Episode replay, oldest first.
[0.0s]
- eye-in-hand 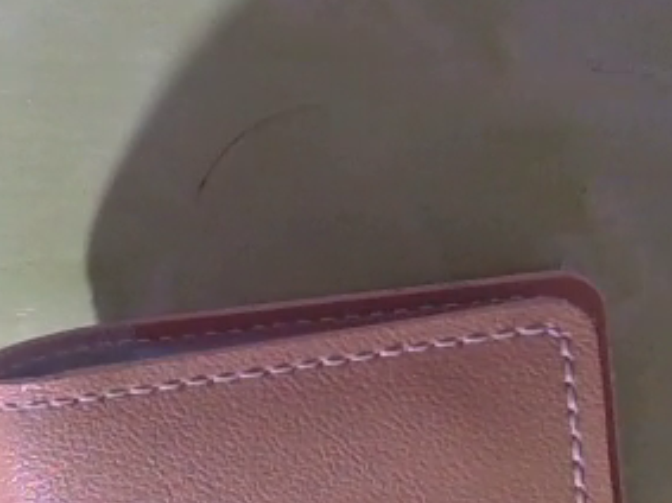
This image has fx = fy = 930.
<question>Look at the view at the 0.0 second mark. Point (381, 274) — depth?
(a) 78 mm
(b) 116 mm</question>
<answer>(b)</answer>
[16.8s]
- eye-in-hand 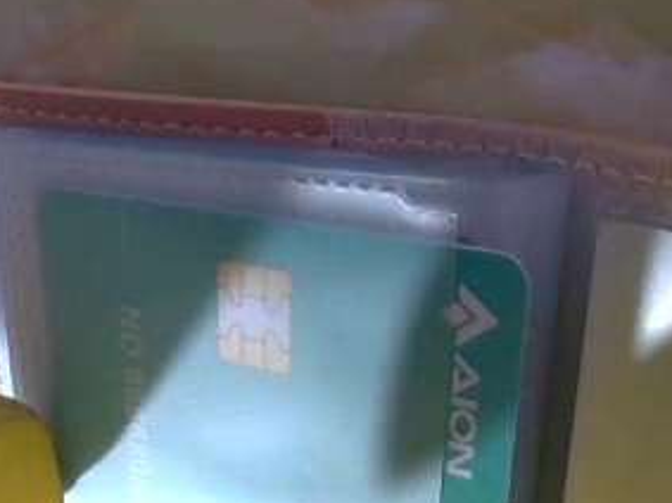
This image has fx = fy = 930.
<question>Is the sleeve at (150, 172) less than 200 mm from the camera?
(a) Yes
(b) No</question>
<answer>(a)</answer>
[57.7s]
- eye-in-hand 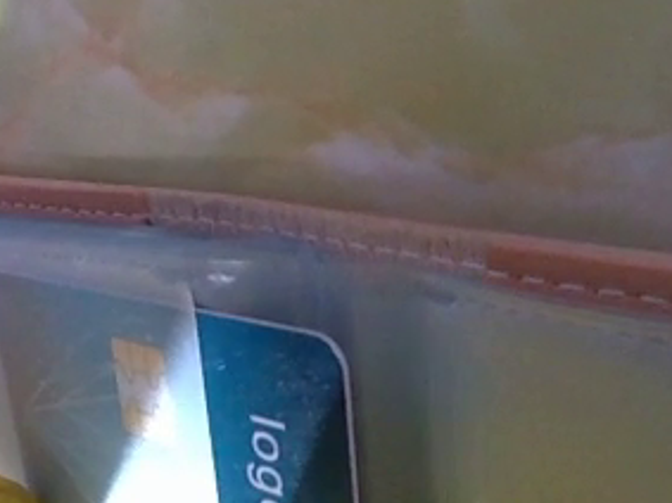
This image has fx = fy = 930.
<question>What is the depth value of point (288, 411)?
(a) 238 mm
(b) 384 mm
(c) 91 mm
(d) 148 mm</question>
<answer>(c)</answer>
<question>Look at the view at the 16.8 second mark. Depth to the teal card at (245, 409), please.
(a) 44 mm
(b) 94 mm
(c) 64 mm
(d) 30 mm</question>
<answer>(b)</answer>
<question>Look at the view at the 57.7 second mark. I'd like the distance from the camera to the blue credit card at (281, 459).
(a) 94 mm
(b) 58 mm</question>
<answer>(a)</answer>
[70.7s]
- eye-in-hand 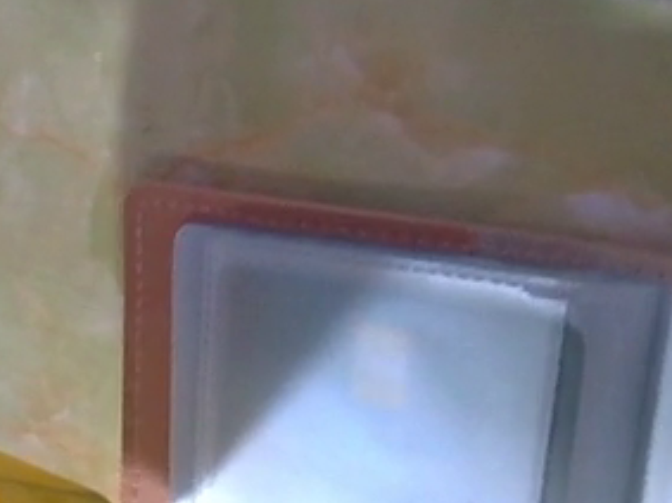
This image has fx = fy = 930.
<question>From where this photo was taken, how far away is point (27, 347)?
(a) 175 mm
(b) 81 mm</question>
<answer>(a)</answer>
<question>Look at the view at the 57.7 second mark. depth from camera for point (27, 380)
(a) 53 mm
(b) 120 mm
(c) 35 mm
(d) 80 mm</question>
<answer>(b)</answer>
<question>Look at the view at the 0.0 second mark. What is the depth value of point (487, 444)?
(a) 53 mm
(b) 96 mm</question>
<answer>(b)</answer>
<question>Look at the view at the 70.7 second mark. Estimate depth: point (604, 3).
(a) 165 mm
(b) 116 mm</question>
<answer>(b)</answer>
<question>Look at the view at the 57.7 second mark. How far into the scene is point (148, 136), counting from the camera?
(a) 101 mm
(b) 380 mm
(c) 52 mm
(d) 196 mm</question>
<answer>(a)</answer>
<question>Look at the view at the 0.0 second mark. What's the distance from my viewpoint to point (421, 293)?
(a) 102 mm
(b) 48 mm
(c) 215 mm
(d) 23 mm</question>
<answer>(a)</answer>
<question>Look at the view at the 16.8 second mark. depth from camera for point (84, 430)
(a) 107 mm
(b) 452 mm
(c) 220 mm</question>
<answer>(a)</answer>
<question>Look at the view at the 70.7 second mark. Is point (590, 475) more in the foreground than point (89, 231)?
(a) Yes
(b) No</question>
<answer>(a)</answer>
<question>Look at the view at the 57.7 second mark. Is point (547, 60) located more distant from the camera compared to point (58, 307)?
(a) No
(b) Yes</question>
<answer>(a)</answer>
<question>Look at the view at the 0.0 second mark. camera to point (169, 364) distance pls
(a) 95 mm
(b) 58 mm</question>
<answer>(a)</answer>
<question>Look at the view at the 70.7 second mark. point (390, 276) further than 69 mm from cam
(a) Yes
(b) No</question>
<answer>(a)</answer>
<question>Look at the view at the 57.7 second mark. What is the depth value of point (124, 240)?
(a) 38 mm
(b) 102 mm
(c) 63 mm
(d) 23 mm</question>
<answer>(b)</answer>
